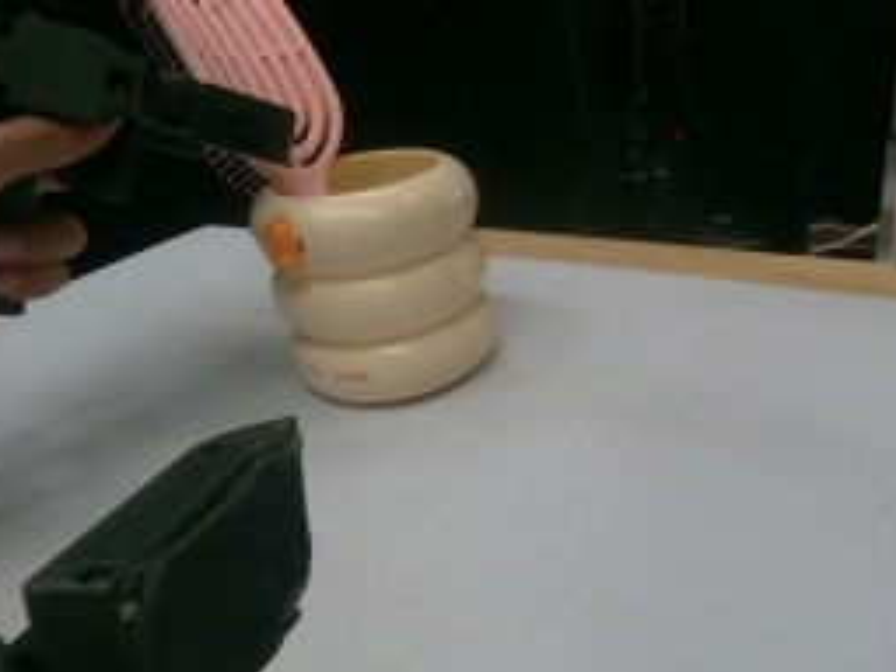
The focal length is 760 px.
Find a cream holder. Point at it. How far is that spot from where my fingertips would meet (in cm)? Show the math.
Where the fingertips would meet: pixel (608, 463), depth ≈ 11.2 cm
Cream holder: pixel (372, 246), depth ≈ 31.5 cm
Ahead = object depth - fingertip depth = 31.5 - 11.2 = 20.3 cm
Right of the fingertips ≈ -8.1 cm
Down from the fingertips ≈ -7.8 cm
Straight-line distance = √(ahead² + right² + down²) = √(20.3² + (-8.1)² + (-7.8)²) = 23.2 cm
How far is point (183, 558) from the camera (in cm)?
6.6
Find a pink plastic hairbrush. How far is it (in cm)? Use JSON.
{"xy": [232, 43], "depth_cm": 32.8}
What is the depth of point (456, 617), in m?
0.241
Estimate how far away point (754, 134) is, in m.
1.813
